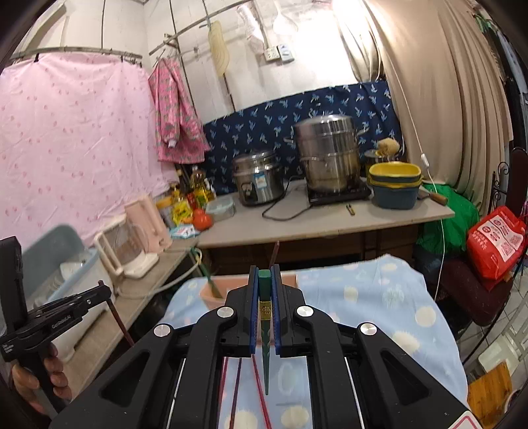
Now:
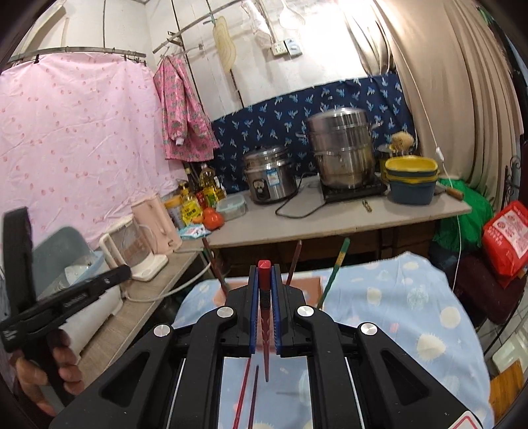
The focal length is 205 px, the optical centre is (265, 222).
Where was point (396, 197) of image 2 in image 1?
[379, 202]
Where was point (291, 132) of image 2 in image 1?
[280, 136]
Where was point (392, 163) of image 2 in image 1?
[376, 168]
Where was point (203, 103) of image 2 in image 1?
[195, 106]
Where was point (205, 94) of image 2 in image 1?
[198, 97]
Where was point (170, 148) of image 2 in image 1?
[162, 149]
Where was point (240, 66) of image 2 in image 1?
[233, 70]
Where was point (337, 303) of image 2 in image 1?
[315, 300]
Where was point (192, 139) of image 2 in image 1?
[184, 142]
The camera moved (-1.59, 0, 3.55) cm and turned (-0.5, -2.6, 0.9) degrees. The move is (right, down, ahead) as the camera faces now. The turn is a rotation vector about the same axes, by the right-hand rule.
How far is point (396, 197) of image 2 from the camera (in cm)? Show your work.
In image 1: (379, 202)
Lens distortion: too large to triangulate
Depth by eye ≈ 65.9 cm
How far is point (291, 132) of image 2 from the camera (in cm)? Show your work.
In image 1: (280, 136)
Lens distortion: too large to triangulate
Depth by eye ≈ 107.4 cm
